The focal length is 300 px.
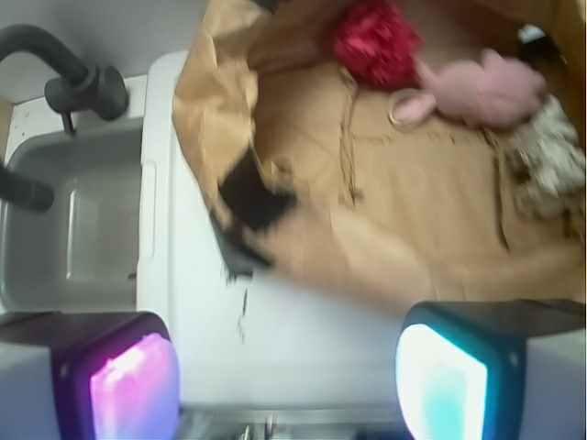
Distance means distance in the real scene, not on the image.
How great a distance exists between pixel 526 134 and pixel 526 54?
0.094m

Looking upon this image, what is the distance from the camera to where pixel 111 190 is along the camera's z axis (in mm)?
328

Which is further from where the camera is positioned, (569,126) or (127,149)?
(127,149)

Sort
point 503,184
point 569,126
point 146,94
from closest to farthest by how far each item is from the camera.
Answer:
point 569,126 < point 503,184 < point 146,94

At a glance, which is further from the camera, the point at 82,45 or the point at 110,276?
the point at 110,276

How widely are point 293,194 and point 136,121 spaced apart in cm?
22.9

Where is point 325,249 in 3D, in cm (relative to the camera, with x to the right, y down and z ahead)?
(1.7, 0.9, 11.2)

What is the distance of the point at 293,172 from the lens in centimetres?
23.2

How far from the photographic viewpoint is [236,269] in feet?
0.765

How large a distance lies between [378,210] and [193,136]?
142mm

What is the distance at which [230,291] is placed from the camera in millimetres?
231

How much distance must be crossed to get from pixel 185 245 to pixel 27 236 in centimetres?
18.9

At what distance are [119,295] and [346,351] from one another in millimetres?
231

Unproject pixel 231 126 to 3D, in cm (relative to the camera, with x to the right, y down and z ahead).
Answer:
(-2.0, -4.3, 13.0)

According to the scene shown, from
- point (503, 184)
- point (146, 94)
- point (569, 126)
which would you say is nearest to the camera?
point (569, 126)

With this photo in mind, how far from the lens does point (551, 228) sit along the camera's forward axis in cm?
19.4

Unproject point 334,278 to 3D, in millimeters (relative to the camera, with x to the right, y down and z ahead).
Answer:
(21, 20, 114)

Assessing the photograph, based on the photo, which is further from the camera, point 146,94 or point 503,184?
point 146,94

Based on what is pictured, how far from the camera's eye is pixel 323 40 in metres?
0.238

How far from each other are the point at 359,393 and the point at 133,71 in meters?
0.338

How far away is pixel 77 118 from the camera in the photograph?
278 mm

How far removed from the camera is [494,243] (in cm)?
20.5

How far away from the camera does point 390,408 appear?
20.2 cm
